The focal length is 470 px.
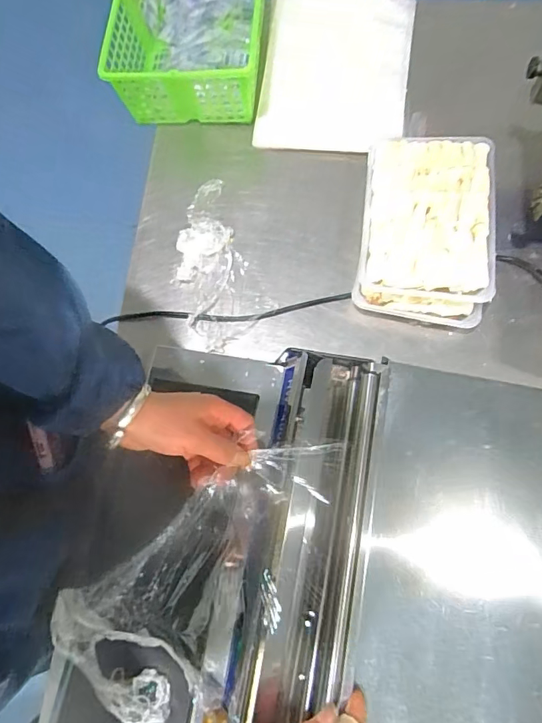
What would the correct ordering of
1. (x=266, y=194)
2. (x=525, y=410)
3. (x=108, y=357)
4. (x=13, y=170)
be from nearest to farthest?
(x=108, y=357) → (x=525, y=410) → (x=266, y=194) → (x=13, y=170)

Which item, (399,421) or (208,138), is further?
(208,138)

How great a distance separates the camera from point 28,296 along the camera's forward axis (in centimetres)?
34.9

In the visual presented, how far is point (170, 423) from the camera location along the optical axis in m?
0.38

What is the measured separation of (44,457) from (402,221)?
503 mm

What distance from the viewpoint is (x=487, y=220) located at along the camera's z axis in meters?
0.60

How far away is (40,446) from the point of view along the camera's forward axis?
42.4 cm

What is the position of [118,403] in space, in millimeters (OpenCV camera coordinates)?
(-119, 33, 366)

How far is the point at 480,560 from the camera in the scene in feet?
1.44

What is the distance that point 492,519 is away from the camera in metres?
0.45

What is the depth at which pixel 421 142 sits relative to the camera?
25.58 inches

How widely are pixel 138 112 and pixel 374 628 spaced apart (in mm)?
753

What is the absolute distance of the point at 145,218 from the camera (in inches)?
26.81

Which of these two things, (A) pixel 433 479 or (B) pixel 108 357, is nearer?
(B) pixel 108 357

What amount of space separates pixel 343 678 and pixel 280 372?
0.990 ft

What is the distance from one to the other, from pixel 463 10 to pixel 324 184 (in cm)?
45.2

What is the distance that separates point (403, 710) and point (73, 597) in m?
0.31

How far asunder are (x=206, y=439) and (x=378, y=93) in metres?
0.60

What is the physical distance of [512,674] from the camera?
1.334ft

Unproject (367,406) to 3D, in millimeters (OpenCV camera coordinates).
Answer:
(94, 44, 454)

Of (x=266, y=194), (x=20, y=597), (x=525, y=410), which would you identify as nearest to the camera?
(x=20, y=597)

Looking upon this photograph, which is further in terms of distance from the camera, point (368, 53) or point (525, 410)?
point (368, 53)

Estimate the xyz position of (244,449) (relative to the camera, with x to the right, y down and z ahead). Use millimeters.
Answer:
(-25, 81, 431)
